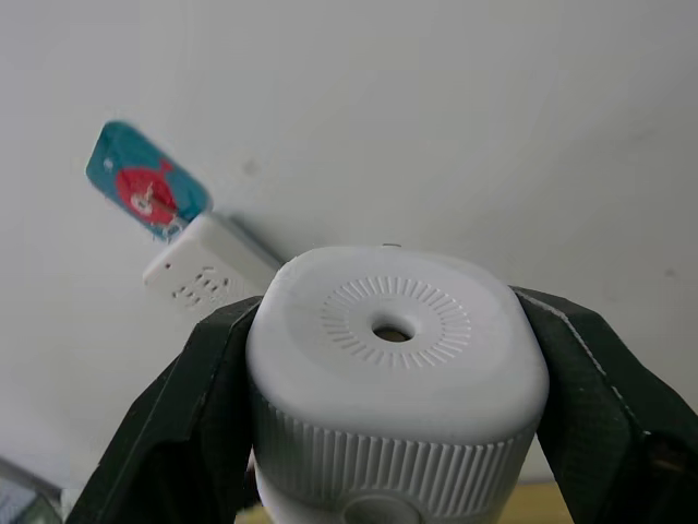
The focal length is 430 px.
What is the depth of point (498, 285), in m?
0.097
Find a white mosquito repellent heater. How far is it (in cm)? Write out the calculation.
Pixel: (398, 373)
Edges: (252, 385), (548, 385)
Size in pixels = 548 − 252 = 296 px
Physical size ≈ 5.0 cm
Distance from the camera = focal length × physical size / size in pixels = 430 × 5.0 / 296 = 7.3 cm
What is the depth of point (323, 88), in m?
0.217
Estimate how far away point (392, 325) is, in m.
0.092
